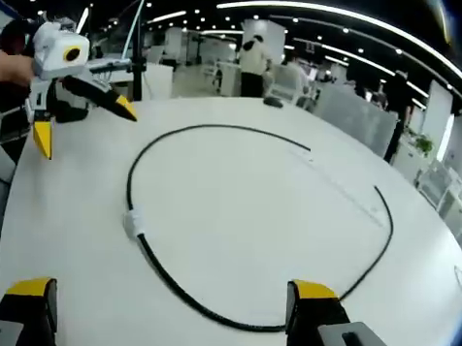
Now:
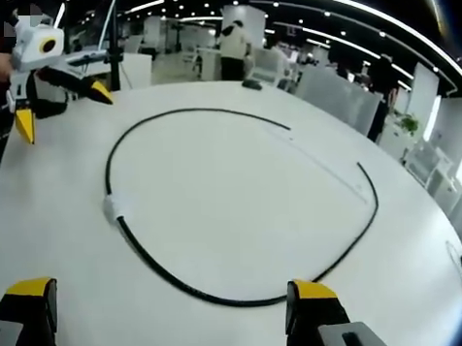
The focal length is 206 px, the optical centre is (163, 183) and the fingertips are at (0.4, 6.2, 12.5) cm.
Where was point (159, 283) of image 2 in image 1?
[174, 301]
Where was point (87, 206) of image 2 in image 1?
[106, 219]
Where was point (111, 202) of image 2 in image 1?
[132, 217]
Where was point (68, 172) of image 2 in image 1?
[87, 182]
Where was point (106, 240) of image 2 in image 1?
[122, 255]
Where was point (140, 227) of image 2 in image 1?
[161, 245]
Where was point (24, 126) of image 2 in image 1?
[42, 141]
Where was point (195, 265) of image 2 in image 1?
[210, 285]
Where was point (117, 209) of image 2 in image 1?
[137, 225]
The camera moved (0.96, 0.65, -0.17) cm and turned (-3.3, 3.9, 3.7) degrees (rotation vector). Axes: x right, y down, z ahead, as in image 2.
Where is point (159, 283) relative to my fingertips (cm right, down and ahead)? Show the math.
Same point in image 1: (174, 301)
Lens distortion: too large to triangulate
Depth: about 16.9 cm
Right of the camera: about -0.3 cm
Down from the camera: about 9.0 cm
From the fingertips = (right, down, depth) - fingertips = (-0.3, 9.0, 16.9) - (0.4, 6.2, 12.5) = (-0.7, 2.8, 4.4) cm
Between the fingers? no
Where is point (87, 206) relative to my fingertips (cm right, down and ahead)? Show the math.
Same point in image 1: (106, 219)
Lens distortion: small
Corrected for the turn = (106, 219) rotated by (3.3, -3.9, -3.7) degrees = (93, 212)
Shift in x = 93 - 87 = 6 px, too small to triangulate
Depth: about 23.9 cm
Right of the camera: about -9.3 cm
Down from the camera: about 2.9 cm
From the fingertips = (right, down, depth) - fingertips = (-9.3, 2.9, 23.9) - (0.4, 6.2, 12.5) = (-9.7, -3.3, 11.4) cm
Between the fingers? no
